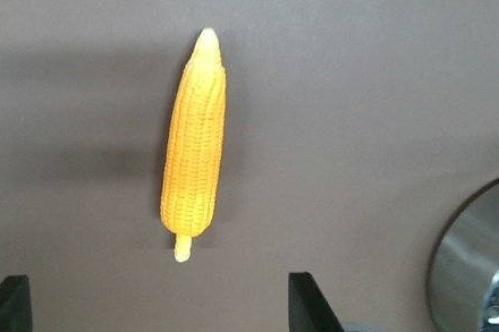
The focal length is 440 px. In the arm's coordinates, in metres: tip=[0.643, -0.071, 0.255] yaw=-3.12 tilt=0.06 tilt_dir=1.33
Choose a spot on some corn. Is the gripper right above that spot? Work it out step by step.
Corn: at (194, 146)
Spot straight below the gripper: (178, 146)
Gap right in the picture ≈ 0.014 m
Gap up in the picture ≈ 0.000 m
Picture right, in the arm's axes = (cos(yaw), sin(yaw)) = (cos(-3.12), sin(-3.12)) = (-1.000, -0.022)
Picture up, in the arm's axes = (-sin(yaw), cos(yaw)) = (0.022, -1.000)
Move = gap right * picture right + gap up * picture up = 0.014 * (-1.000, -0.022) + 0.000 * (0.022, -1.000) = (-0.014, 0.000) m
Target = tip + move = (0.643, -0.071) + (-0.014, 0.000) = (0.629, -0.071) m
Length of the move = sqrt((-0.014)^2 + 0.000^2) = 0.014 m
Lined up (within 0.02 m)? 0.014 < 0.02, so yes
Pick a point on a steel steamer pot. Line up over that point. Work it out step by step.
Steel steamer pot: at (492, 266)
Spot straight below the gripper: (178, 146)
Gap right in the picture ≈ 0.257 m
Gap up in the picture ≈ -0.098 m
Picture right, in the arm's axes = (cos(yaw), sin(yaw)) = (cos(-3.12), sin(-3.12)) = (-1.000, -0.022)
Picture up, in the arm's axes = (-sin(yaw), cos(yaw)) = (0.022, -1.000)
Move = gap right * picture right + gap up * picture up = 0.257 * (-1.000, -0.022) + (-0.098) * (0.022, -1.000) = (-0.259, 0.092) m
Target = tip + move = (0.643, -0.071) + (-0.259, 0.092) = (0.384, 0.021) m
Length of the move = sqrt((-0.259)^2 + 0.092^2) = 0.275 m
Lined up before the move (within 0.02 m)? 0.275 >= 0.02, so no
